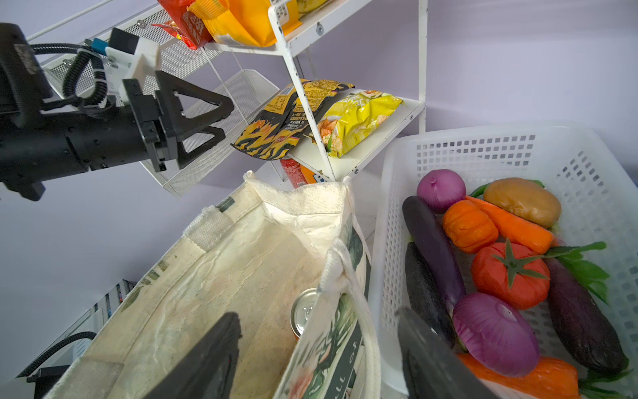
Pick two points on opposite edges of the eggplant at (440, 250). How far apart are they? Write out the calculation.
Actual size ≈ 3.9 cm
Opposite edges: (424, 258), (450, 246)
Size in pixels = √((450 − 424)² + (258 − 246)²) = 29 px
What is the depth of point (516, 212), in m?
0.318
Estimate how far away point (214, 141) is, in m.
0.331
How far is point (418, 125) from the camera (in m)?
0.424
